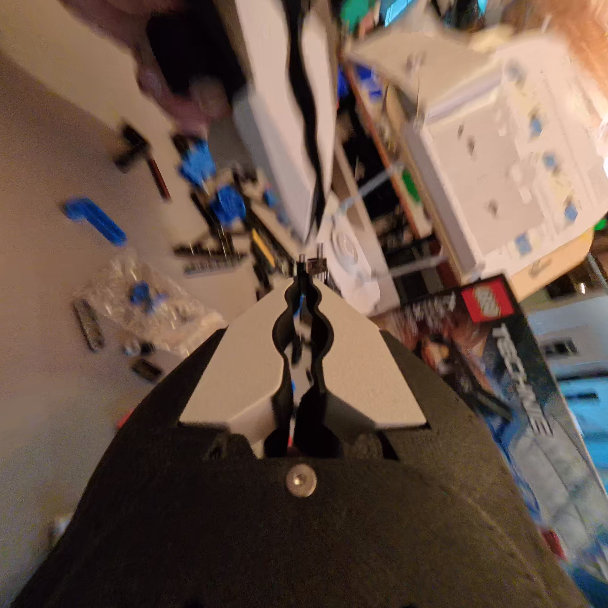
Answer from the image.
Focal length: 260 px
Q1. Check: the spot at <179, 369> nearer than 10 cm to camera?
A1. Yep.

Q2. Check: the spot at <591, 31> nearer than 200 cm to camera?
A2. Nope.

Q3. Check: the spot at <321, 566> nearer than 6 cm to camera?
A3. Yep.

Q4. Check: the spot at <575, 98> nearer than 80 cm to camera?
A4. Yep.

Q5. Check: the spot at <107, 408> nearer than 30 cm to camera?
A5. Yep.

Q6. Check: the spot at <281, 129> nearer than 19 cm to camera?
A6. Yep.

